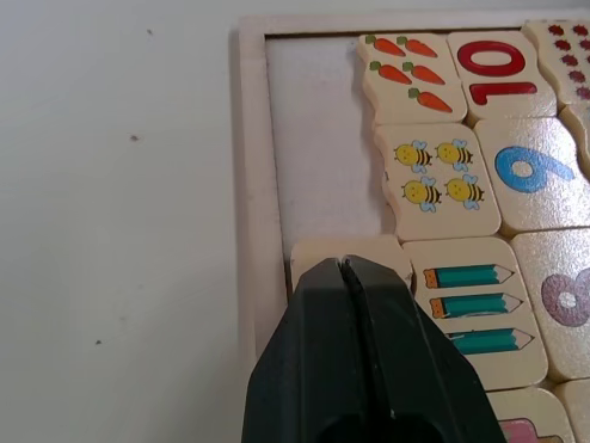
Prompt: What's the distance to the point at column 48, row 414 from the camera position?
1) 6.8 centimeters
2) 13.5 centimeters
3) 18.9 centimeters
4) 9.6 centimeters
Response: 4) 9.6 centimeters

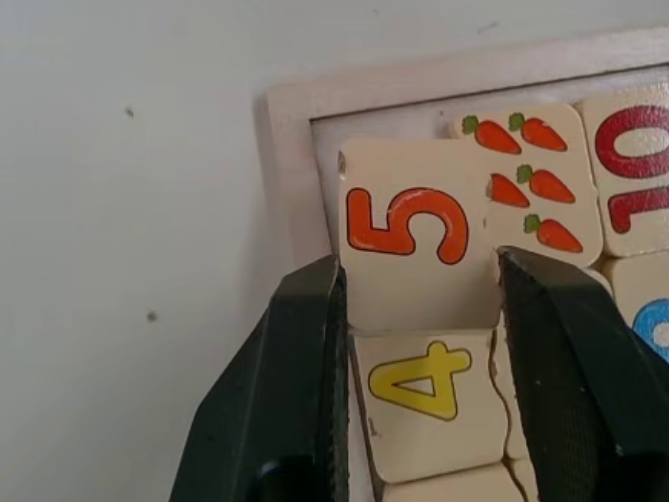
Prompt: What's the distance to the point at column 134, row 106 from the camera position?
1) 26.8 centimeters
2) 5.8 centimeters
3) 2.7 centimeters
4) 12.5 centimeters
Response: 4) 12.5 centimeters

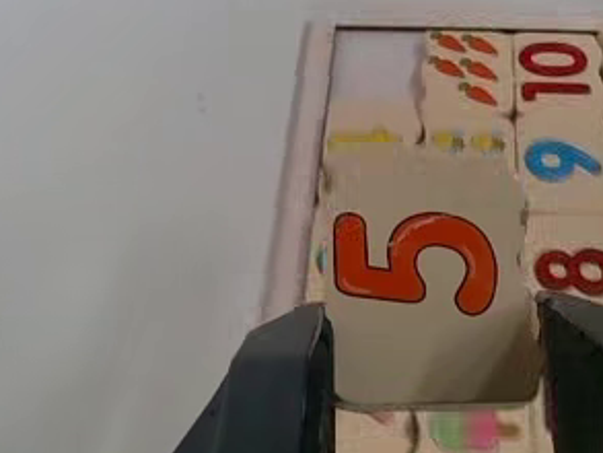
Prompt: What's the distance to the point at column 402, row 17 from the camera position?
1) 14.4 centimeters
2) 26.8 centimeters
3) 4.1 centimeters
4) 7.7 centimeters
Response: 2) 26.8 centimeters

